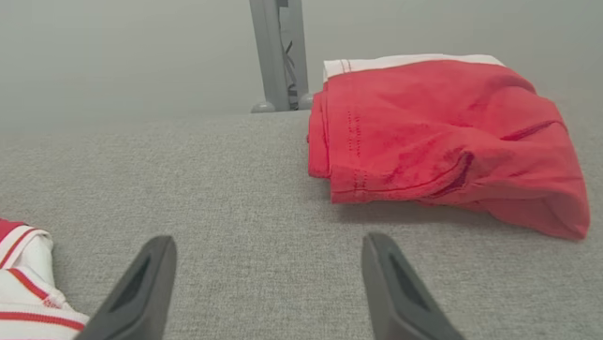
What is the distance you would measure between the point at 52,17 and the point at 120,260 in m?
0.53

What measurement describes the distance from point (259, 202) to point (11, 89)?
61.4 cm

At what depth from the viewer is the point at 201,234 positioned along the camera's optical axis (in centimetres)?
25.8

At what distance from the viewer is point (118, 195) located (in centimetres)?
30.1

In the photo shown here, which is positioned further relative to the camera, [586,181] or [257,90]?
[257,90]

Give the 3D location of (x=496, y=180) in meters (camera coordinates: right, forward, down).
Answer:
(0.089, 0.219, 0.005)

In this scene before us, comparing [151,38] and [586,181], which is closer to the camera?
[586,181]

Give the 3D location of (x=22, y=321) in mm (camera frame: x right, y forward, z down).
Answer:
(-109, 166, 59)

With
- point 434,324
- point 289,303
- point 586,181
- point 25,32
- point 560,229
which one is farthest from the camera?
point 25,32

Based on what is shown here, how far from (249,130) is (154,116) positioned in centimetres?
38.9

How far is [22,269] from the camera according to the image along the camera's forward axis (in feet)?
0.63

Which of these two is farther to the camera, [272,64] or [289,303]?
[272,64]

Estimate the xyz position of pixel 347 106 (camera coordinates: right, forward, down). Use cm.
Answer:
(2.7, 28.4, -3.8)

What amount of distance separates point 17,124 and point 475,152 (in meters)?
0.75

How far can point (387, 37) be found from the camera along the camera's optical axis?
2.158 ft

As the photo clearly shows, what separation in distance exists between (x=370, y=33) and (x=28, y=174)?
476 mm

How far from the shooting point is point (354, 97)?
0.961 ft

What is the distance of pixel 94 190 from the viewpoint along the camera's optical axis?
12.25 inches

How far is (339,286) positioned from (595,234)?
133mm

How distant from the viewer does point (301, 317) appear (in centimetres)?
20.5

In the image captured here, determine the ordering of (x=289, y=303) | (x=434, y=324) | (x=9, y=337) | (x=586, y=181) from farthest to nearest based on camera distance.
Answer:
(x=586, y=181), (x=289, y=303), (x=9, y=337), (x=434, y=324)

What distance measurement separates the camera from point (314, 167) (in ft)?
0.85

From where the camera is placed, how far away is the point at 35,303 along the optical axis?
0.18 m
